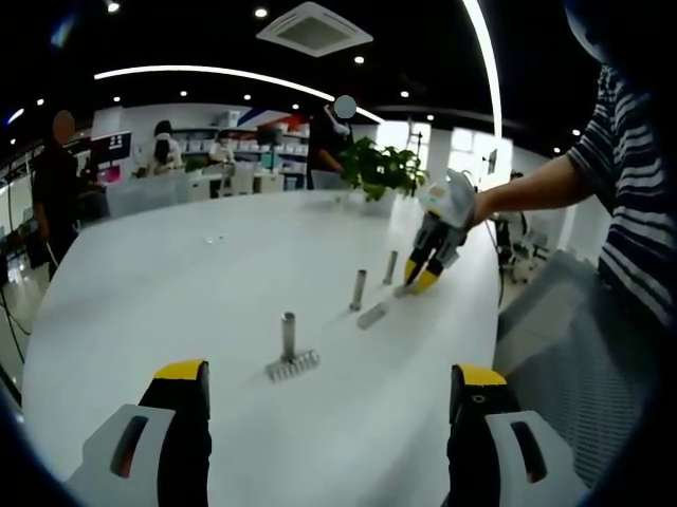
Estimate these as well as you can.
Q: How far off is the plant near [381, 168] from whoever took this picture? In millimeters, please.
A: 825 millimeters from the camera.
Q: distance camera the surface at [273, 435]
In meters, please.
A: About 0.133 meters from the camera.
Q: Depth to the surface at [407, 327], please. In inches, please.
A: 11.0 inches.
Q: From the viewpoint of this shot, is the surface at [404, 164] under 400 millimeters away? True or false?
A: false
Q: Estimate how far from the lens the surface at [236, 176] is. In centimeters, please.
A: Approximately 248.0 centimeters.
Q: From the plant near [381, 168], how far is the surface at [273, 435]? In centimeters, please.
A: I'd say 89.2 centimeters.
